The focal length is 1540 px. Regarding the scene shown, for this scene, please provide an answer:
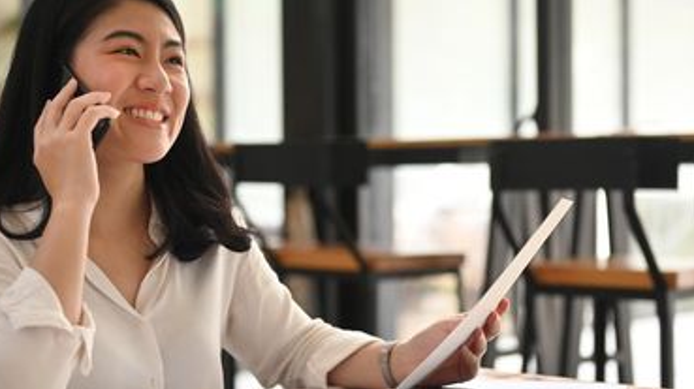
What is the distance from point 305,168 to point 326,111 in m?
1.24

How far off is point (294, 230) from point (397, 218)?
40cm

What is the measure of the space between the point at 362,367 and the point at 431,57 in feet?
12.8

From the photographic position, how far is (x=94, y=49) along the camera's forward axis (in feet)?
6.76

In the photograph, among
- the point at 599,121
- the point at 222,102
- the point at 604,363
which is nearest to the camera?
the point at 604,363

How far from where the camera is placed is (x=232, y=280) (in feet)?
7.21

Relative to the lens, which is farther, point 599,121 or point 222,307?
point 599,121

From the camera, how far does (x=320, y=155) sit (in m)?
4.59

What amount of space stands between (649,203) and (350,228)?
1.20 m

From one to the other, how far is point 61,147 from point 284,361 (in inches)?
20.1

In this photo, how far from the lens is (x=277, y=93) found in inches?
242

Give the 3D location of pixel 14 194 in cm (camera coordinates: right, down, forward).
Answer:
(-44, 0, 201)

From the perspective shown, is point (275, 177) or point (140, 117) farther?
point (275, 177)

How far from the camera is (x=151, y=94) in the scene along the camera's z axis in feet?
6.64

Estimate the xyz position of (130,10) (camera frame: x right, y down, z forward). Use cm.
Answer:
(-29, -25, 208)

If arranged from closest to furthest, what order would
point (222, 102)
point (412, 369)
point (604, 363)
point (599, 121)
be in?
point (412, 369) → point (604, 363) → point (599, 121) → point (222, 102)

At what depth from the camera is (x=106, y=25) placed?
6.77 ft

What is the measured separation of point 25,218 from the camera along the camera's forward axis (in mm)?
1995

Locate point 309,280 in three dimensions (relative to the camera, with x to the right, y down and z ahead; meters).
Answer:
(-0.14, 0.31, 5.60)

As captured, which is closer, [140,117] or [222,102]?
[140,117]

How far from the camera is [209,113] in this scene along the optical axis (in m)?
6.24

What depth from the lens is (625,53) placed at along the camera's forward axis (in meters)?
5.26

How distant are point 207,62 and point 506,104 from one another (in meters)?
1.36
